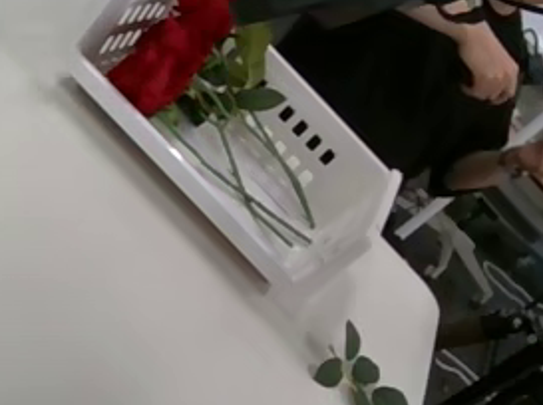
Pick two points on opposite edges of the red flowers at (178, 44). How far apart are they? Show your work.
Physical size ≈ 6.4 cm
Endpoints: (157, 25), (201, 64)
Apparent size = sqrt((201 - 157)^2 + (64 - 25)^2) = 59 px
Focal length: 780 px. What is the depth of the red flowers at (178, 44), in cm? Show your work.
Depth = focal length * physical size / apparent size = 780 * 6.4 / 59 = 84.6 cm
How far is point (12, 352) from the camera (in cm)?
52.0
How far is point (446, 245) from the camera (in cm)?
359.0
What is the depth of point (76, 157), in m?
0.721
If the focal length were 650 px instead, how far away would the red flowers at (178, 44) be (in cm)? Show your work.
Depth = focal length * physical size / apparent size = 650 * 6.4 / 59 = 70.5 cm
